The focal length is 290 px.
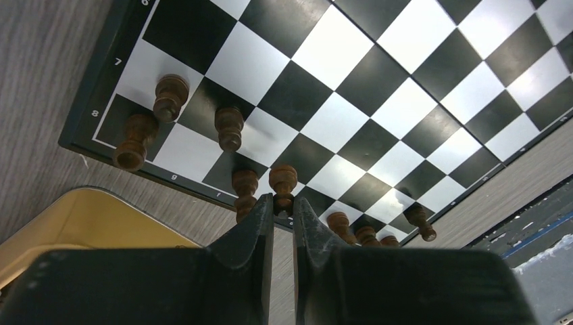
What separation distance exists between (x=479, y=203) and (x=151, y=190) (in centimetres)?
29.8

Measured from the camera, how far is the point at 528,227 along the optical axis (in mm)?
331

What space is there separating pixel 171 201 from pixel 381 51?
0.564 ft

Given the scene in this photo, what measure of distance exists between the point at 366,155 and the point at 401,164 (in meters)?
0.03

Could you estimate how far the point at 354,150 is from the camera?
194mm

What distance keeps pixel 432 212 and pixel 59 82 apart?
28.0 cm

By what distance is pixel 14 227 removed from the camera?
0.671 feet

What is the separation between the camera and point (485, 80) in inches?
7.03

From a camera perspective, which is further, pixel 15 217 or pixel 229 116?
pixel 15 217

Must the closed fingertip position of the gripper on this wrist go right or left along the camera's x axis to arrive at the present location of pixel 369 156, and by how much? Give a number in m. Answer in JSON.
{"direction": "right", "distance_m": 0.060}

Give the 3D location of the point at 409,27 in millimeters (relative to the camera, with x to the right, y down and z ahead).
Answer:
(64, -70, 150)

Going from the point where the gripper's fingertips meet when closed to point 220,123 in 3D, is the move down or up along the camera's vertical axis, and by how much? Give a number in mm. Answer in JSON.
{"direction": "up", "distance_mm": 39}

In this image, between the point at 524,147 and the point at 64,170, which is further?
the point at 524,147

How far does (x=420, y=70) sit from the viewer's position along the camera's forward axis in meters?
0.17

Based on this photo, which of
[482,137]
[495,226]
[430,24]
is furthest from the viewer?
[495,226]

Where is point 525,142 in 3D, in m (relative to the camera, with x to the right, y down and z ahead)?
(0.182, -0.016, 0.220)

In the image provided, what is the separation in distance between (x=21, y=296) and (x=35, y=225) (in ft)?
0.68

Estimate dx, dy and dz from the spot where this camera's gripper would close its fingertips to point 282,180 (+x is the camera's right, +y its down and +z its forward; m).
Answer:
(0.001, -0.009, 0.006)

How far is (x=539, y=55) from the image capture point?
174 millimetres

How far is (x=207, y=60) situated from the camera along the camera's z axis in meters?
0.14

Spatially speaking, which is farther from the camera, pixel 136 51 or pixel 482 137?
pixel 482 137

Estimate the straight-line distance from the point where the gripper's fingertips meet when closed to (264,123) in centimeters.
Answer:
4.7

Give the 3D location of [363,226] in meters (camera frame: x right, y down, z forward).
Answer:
(0.065, 0.053, 0.248)

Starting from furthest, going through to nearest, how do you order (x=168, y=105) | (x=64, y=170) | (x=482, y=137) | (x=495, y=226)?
(x=495, y=226) → (x=482, y=137) → (x=64, y=170) → (x=168, y=105)

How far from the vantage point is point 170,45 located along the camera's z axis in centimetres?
13.6

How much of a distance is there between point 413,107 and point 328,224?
0.351 feet

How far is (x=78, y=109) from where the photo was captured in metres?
0.15
